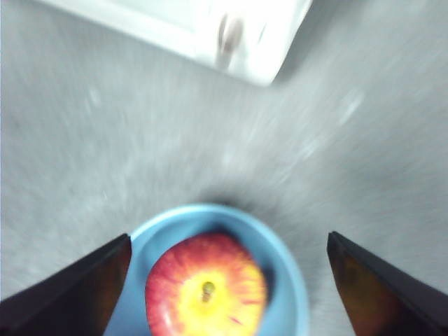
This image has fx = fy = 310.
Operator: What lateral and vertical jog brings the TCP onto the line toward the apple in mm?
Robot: left by 13 mm, then down by 50 mm
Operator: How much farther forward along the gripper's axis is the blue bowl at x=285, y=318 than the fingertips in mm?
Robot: 41 mm
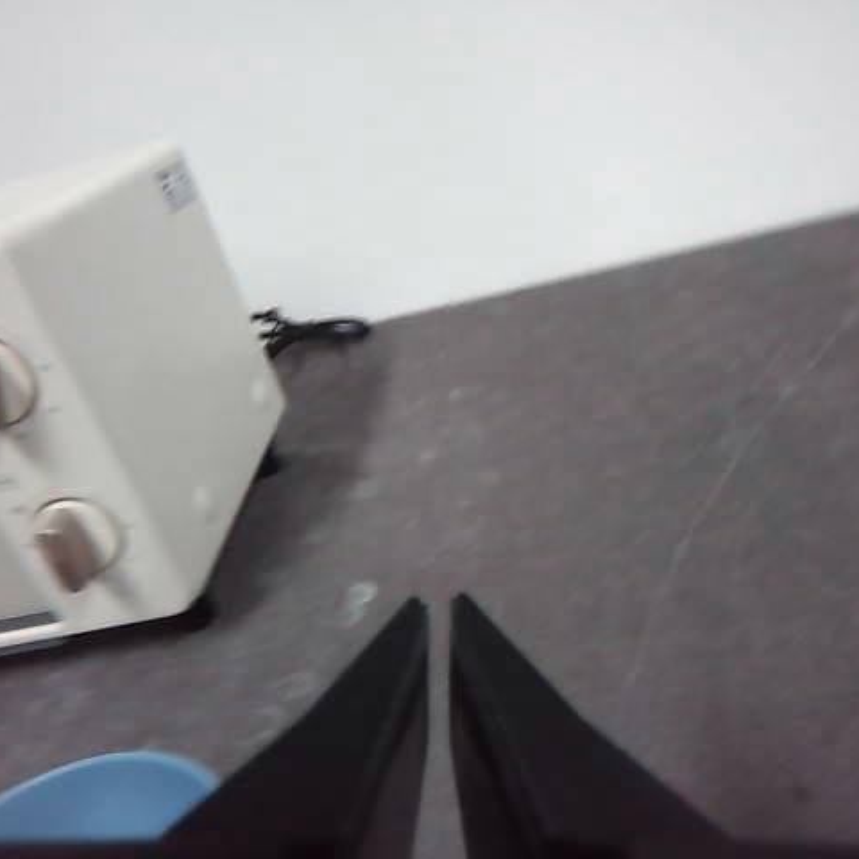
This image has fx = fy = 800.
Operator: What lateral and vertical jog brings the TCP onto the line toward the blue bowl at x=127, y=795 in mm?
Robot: left by 96 mm, then down by 126 mm
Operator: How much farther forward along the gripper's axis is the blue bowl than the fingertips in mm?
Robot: 90 mm
